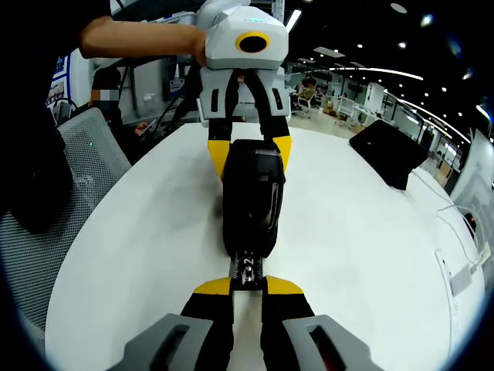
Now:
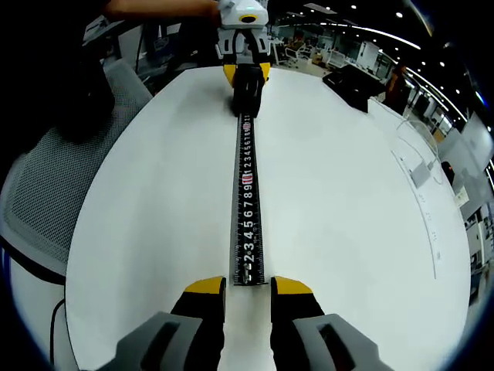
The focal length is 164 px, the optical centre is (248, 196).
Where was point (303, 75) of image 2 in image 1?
[326, 136]
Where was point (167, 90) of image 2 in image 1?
[150, 158]
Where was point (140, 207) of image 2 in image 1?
out of view
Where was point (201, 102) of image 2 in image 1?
[179, 200]
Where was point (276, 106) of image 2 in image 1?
[299, 216]
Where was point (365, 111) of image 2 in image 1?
[403, 189]
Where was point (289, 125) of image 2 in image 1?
[318, 269]
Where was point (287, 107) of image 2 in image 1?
[315, 218]
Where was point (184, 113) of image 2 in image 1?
[150, 223]
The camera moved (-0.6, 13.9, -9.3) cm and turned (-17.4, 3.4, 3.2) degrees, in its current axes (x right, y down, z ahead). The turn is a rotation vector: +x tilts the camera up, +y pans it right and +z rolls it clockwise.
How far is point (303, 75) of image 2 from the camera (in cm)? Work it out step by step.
In image 1: (326, 136)
Lens distortion: too large to triangulate
Depth by eye: about 46.2 cm
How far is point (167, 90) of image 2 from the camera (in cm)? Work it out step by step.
In image 1: (150, 158)
Lens distortion: too large to triangulate
Depth by eye: about 32.9 cm
